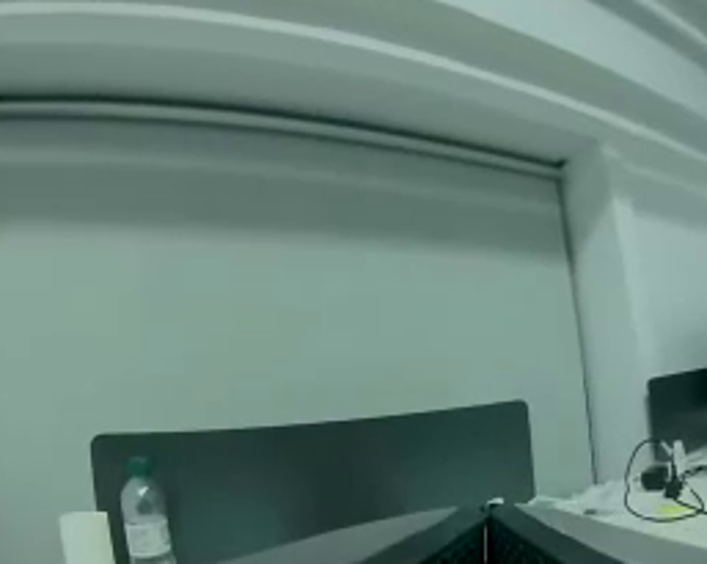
which of the spot at (177,147) and the spot at (229,485) does the camera see from farther away
Tell me briefly. -> The spot at (177,147) is deeper.
Find the depth of the spot at (557,6). I need it in m. Tell me briefly. -> 1.098 m from the camera.
what is distance between the spot at (392,499) and the spot at (306,403)
I need it in m. Tell me briefly. -> That's roughly 0.339 m.
Range to the spot at (392,499), in m? Tell me briefly. -> Its depth is about 0.710 m.
If you measured straight from the spot at (485,240) to the spot at (177,147) with a ruler, what would you get, in m? Tell me briefly. -> Looks like 0.871 m.
Can you see whether the spot at (485,240) or the spot at (306,403) is farther from the camera? Tell me briefly. -> The spot at (485,240) is the more distant one.
How far off is the spot at (257,221) from whoever took this picture, in m? Tell me briefly. -> About 1.061 m from the camera.
Please estimate how far the spot at (557,6) lies from the spot at (229,485). I need it in m. Tell me briefly. -> Around 1.543 m, point to point.
